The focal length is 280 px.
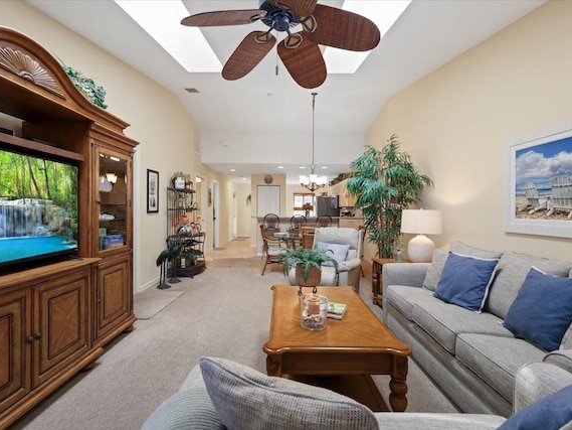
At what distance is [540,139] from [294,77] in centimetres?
203

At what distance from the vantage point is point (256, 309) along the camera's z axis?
11.0ft

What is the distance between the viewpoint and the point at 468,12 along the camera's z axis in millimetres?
2547

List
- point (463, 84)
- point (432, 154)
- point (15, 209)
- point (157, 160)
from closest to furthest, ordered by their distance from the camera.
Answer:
point (15, 209), point (463, 84), point (432, 154), point (157, 160)

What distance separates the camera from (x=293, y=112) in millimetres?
5529

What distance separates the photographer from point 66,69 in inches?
84.0

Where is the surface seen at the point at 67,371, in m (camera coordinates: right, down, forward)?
(-1.45, 1.04, 1.88)

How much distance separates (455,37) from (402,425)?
347cm

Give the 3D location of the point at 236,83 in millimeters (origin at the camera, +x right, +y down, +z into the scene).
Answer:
(-757, -2014, 4353)

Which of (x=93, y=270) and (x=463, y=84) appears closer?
(x=93, y=270)

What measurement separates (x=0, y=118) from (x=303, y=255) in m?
2.40

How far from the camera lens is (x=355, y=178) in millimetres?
3986

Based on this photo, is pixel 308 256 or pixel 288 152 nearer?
pixel 308 256

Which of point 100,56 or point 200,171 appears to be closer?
point 100,56

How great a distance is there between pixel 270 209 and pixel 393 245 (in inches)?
212

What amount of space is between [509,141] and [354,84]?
245 centimetres

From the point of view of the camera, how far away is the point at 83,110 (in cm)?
212

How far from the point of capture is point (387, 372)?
1530 millimetres

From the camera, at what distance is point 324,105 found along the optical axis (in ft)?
17.3

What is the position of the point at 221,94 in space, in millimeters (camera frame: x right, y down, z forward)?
(-1094, -2043, 4818)

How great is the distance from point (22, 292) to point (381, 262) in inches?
129

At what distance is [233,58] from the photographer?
2073mm

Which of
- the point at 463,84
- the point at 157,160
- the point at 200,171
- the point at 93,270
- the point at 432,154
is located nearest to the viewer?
the point at 93,270
